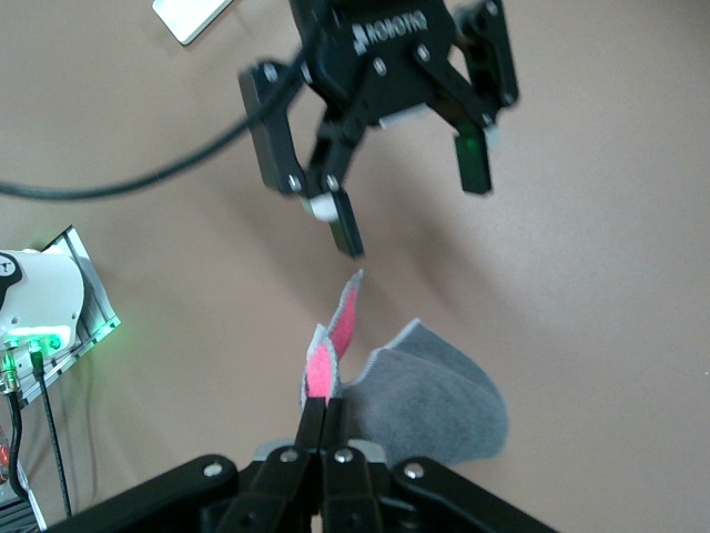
The spot at 259,269 nearer to the lens than the spot at 97,123? Return a boolean.
True

Of the spot at 27,476 and the spot at 688,333, is the latter farther from the camera? Return a boolean.
False

For this image, determine the depth of the spot at 657,117.
About 47.8 centimeters.

How far does the camera sit from the spot at 681,466?
About 42.6 centimeters.

